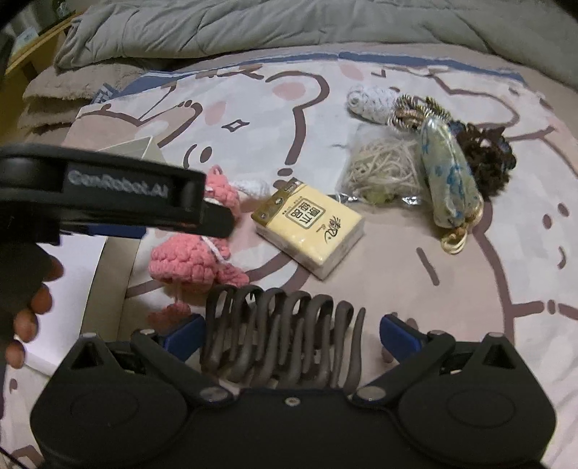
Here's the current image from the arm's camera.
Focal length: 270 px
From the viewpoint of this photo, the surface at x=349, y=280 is 0.197 m away.
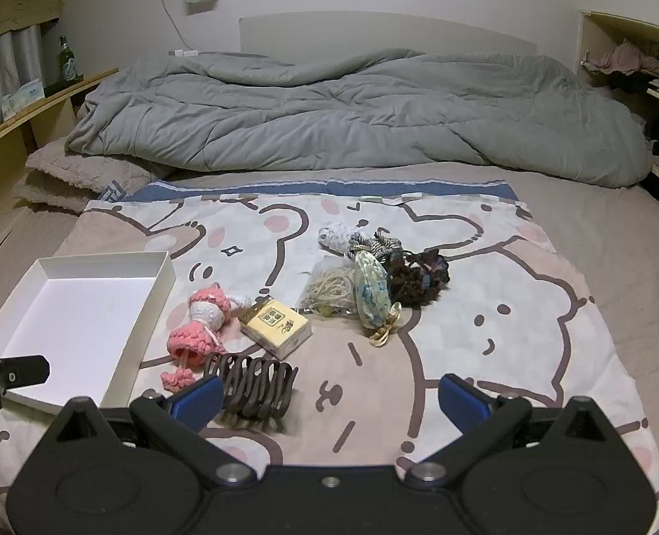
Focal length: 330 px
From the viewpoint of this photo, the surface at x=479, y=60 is 0.871 m away.
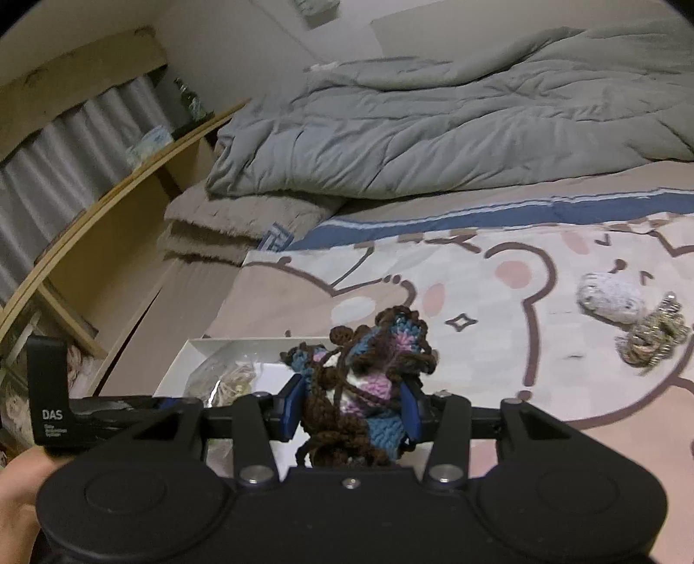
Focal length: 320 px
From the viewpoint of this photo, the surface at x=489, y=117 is 0.526 m away.
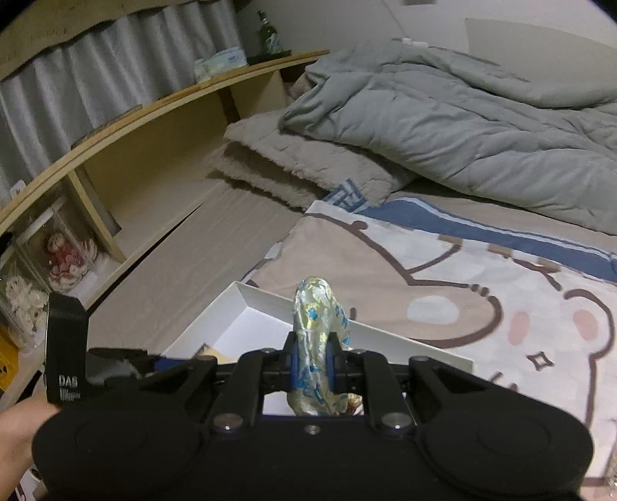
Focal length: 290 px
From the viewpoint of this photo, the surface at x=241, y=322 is 0.391 m away.
